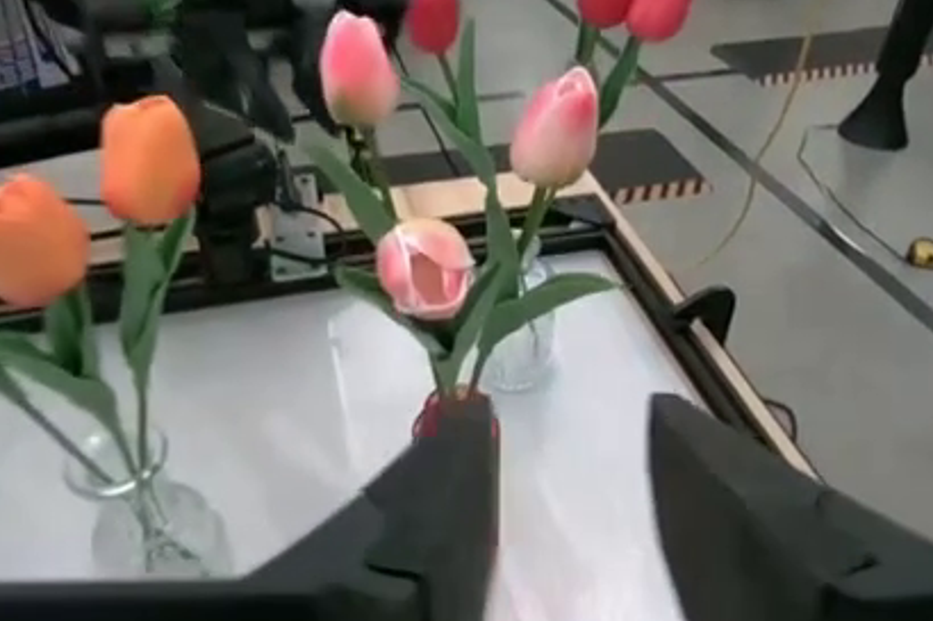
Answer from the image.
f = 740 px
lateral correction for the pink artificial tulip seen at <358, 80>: Left.
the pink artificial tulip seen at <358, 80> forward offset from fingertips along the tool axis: 19.9 cm.
